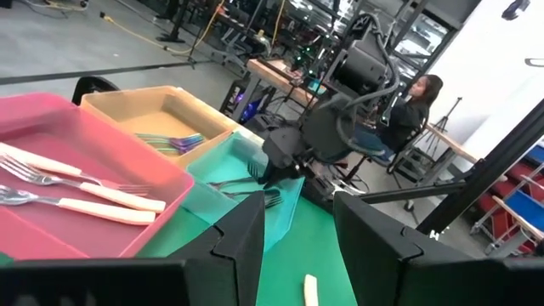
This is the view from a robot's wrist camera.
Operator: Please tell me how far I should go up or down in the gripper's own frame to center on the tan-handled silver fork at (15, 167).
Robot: down 73 mm
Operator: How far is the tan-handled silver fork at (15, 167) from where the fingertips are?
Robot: 400 mm
